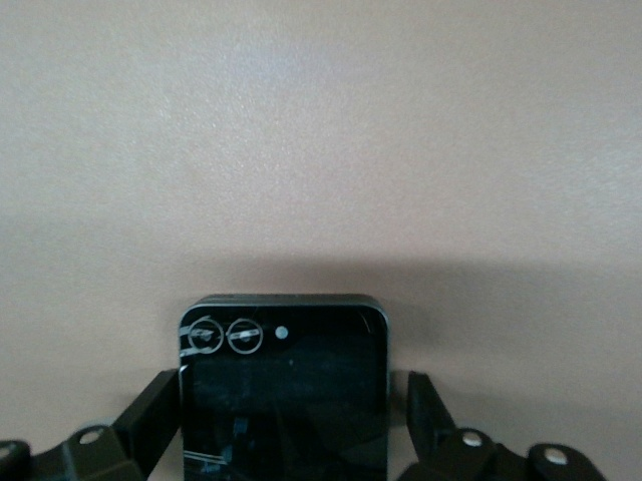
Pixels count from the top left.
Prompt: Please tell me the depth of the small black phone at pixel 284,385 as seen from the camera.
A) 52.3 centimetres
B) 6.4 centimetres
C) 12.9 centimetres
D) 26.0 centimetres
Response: C

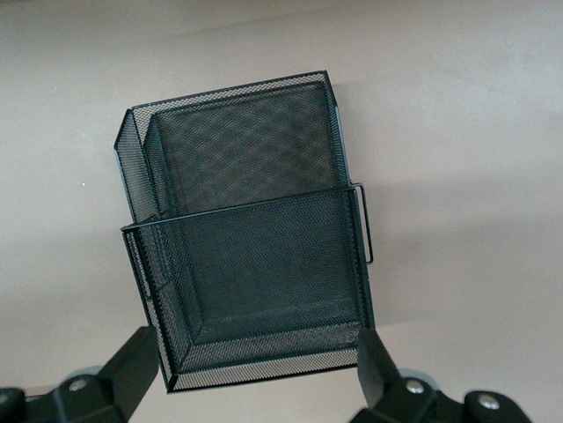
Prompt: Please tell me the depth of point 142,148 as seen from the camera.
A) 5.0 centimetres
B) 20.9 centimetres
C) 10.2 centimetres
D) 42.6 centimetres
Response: D

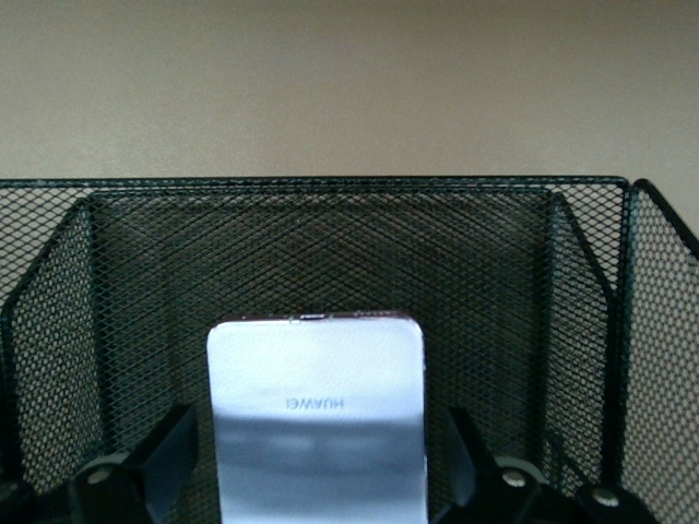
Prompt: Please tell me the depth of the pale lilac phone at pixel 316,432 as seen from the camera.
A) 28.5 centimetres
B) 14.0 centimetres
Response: B

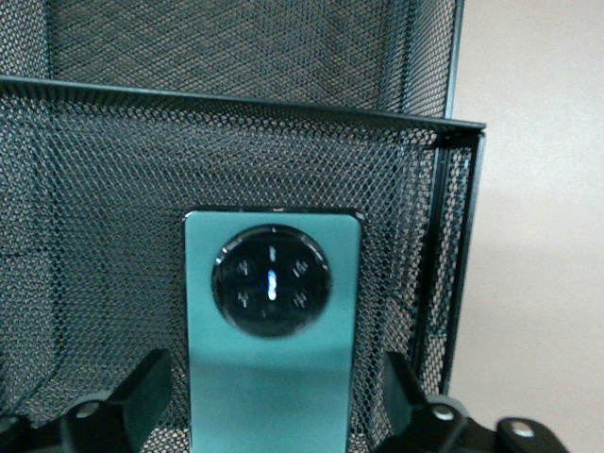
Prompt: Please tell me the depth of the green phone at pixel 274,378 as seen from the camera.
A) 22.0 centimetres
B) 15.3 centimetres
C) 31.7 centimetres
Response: B

